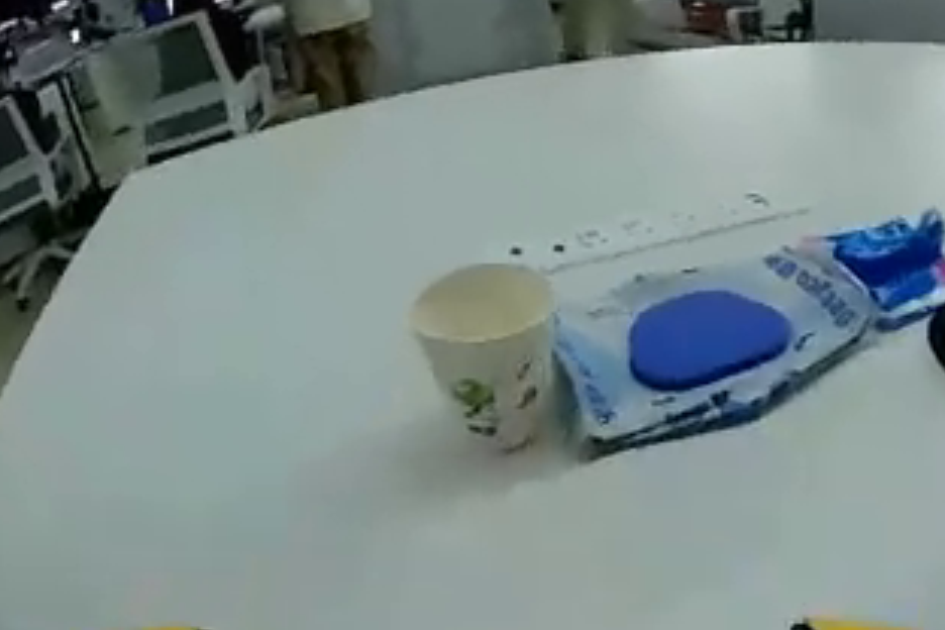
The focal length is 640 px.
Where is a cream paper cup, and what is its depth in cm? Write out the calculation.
Position in the image: (486, 316)
Endpoints: (481, 265), (481, 434)
Apparent size = 434 - 265 = 169 px
True size ~ 8.8 cm
Distance = focal length * true size / apparent size = 640 * 8.8 / 169 = 33.3 cm
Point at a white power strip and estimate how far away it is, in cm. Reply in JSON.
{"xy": [598, 240], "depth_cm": 50.2}
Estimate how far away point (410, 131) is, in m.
0.79
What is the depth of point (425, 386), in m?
0.39
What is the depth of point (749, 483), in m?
0.30
